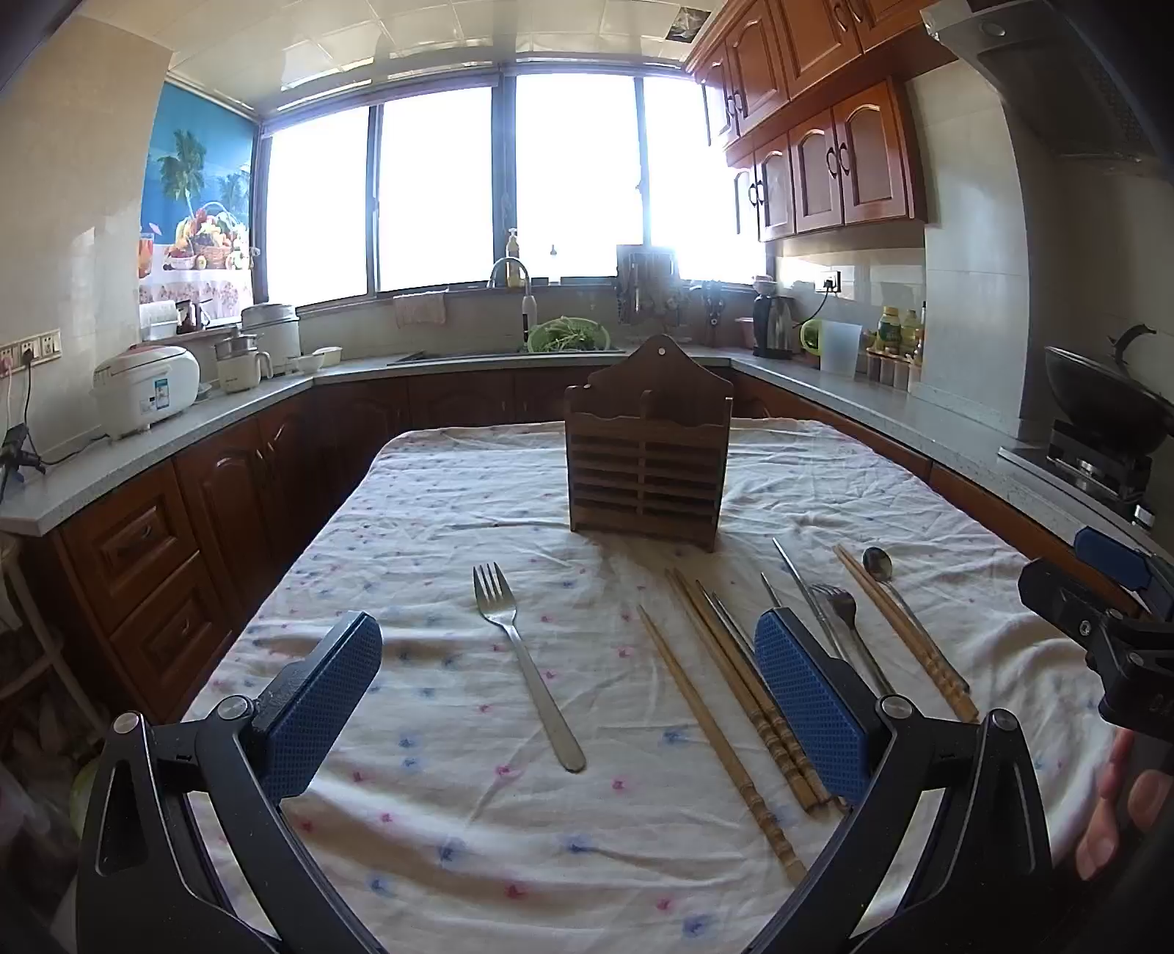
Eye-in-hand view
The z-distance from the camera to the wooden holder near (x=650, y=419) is 0.378 m.
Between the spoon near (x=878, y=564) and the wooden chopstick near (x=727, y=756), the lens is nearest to the wooden chopstick.
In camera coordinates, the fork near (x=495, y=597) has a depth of 0.337 m.
